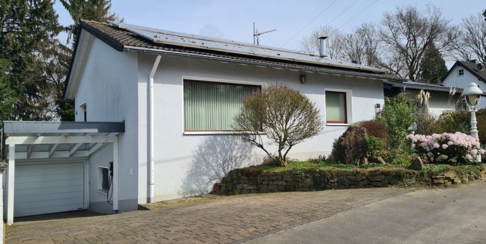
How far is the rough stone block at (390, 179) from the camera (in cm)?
834.4
